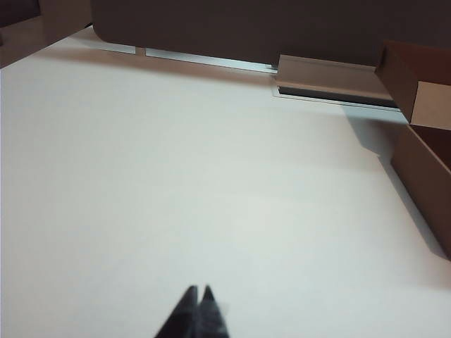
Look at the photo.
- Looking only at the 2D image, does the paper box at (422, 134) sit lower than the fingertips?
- No.
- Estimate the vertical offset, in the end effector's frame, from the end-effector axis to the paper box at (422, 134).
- 9.1 centimetres down.
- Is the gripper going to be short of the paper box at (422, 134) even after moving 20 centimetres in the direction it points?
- Yes.
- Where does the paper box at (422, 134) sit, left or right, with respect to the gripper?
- Right.
